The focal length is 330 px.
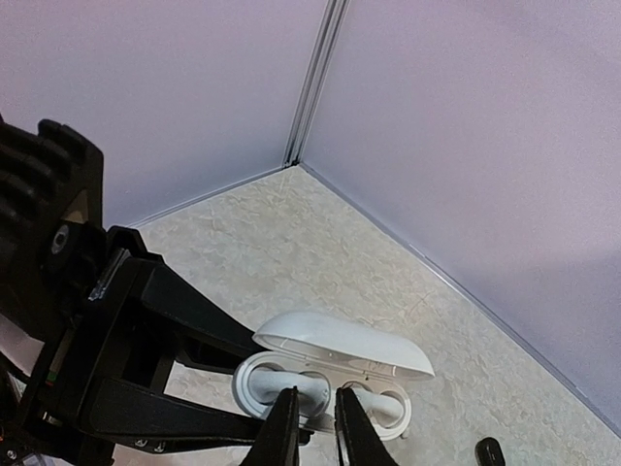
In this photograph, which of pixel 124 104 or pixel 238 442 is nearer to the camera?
pixel 238 442

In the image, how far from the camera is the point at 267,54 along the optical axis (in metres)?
0.571

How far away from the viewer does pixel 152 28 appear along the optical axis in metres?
0.376

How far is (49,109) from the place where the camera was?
32.9cm

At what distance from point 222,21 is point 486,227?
0.598m

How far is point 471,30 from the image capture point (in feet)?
1.477

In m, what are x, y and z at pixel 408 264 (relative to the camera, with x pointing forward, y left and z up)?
(0.646, -0.193, -0.066)

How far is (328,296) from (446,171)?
325 millimetres

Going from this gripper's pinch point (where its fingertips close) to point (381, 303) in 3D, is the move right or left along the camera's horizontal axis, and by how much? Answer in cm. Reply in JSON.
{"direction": "right", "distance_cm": 11.9}

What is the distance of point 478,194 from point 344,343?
0.557m

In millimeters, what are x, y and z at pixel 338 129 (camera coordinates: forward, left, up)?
(726, -59, 231)

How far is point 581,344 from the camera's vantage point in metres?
0.493

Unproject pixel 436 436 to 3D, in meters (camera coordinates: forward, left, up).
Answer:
(0.395, -0.181, -0.297)

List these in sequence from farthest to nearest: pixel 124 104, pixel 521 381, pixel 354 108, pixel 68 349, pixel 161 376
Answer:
pixel 354 108 → pixel 521 381 → pixel 124 104 → pixel 161 376 → pixel 68 349

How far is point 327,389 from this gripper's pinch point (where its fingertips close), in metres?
0.008

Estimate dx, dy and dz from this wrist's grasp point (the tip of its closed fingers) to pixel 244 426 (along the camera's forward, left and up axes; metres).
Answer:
(0.005, 0.024, -0.014)

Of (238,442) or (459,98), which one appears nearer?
(238,442)

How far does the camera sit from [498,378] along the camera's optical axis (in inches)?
19.34

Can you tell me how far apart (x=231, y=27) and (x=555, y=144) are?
0.573m

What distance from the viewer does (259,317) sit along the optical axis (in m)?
0.476

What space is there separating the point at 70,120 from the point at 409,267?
64.5cm

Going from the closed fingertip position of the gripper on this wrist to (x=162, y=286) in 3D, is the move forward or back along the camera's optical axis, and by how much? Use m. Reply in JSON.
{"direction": "forward", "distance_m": 0.022}

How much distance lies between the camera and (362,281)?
58.2 cm

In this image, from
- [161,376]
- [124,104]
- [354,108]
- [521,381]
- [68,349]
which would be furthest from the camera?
[354,108]

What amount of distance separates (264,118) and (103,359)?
66.2 cm

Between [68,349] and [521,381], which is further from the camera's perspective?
[521,381]

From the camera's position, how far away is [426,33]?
50.5cm
